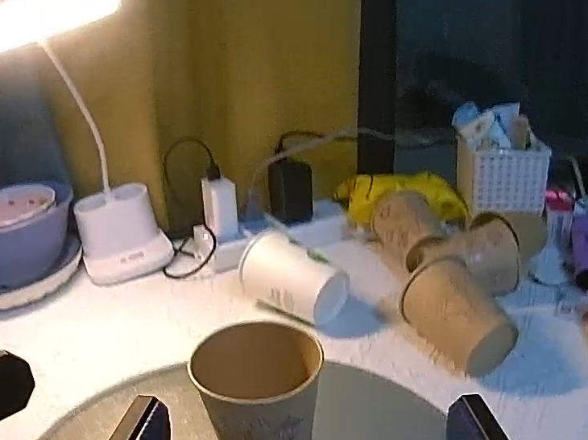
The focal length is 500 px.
**Question:** If the image is turned a quarter turn clockwise, does the lit desk lamp end up lower or higher than the white cup?
**Answer:** Higher

**Question:** If the gripper is at the image centre, which way, right or left, must it move in the image to reach the lit desk lamp?
**Answer:** Left

**Question:** If the white basket @ (504, 171) were slid sideways to the nearer side edge of the photo, which edge would it reach, left or right?
**Answer:** Right

**Question:** Is the strip of image to the left of the purple bowl @ (11, 235) wider than the strip to its right?
**Answer:** No

